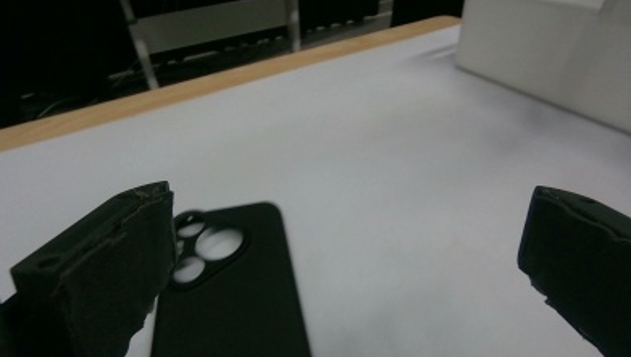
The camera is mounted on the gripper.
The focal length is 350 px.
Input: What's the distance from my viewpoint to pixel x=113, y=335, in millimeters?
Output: 65 mm
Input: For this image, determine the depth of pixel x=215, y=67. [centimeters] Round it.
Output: 205 cm
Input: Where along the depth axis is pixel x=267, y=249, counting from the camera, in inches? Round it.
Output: 9 in
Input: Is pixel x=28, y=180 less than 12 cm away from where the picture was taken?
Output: No
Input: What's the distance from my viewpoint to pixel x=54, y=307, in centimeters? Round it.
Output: 5 cm
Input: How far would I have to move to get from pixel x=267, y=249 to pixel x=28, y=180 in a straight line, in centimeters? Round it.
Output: 22 cm
